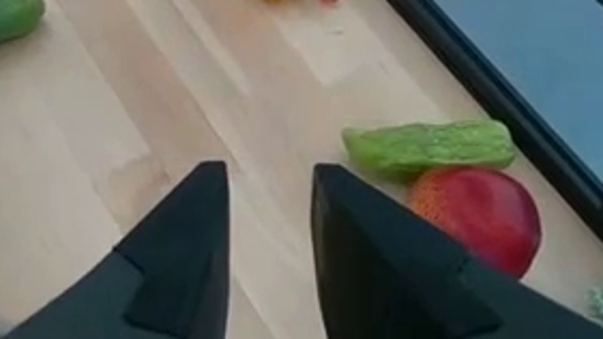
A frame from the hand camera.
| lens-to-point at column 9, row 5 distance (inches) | 18.1 |
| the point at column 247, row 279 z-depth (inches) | 18.0 |
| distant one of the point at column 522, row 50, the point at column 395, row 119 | point at column 522, row 50 |
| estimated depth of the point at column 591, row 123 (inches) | 69.2 |
